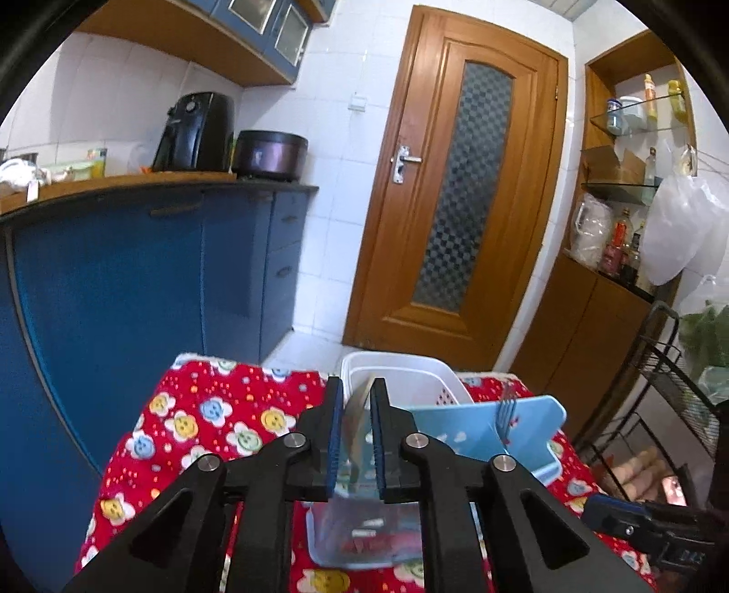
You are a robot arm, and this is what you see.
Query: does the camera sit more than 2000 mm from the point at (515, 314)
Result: No
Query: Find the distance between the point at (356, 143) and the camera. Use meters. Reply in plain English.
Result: The depth of the point at (356, 143) is 1.13 m.
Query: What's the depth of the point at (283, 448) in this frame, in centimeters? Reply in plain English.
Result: The point at (283, 448) lies at roughly 7 cm from the camera.
